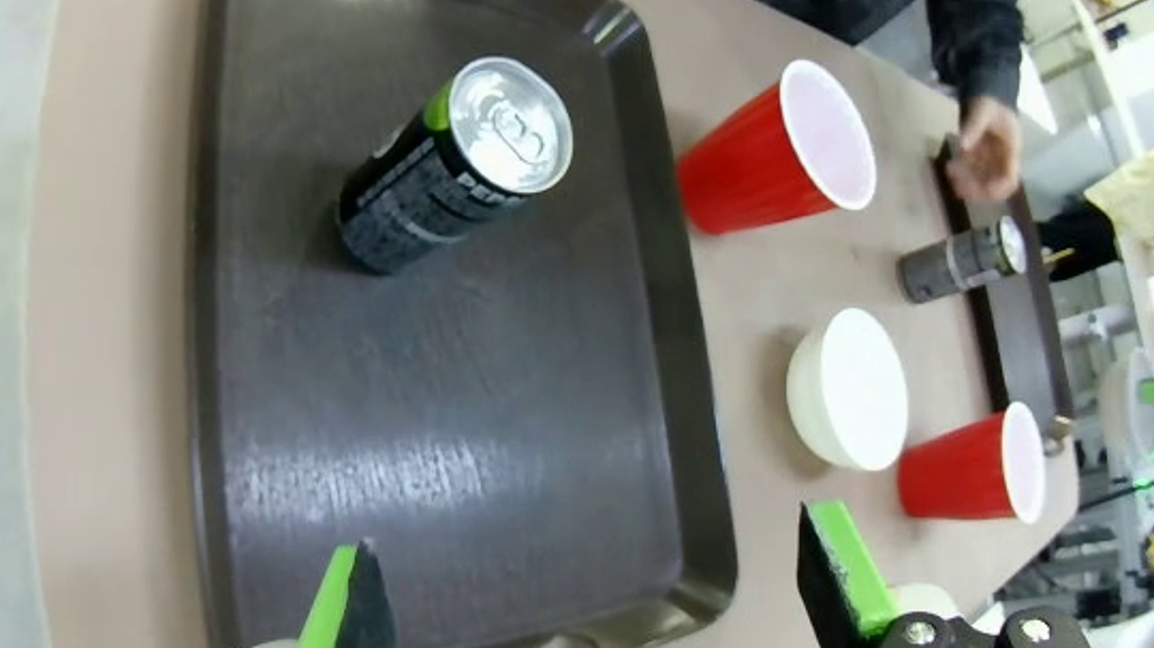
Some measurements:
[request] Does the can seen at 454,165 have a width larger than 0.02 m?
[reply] yes
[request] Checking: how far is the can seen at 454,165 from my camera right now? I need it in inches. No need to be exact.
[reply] 10 in
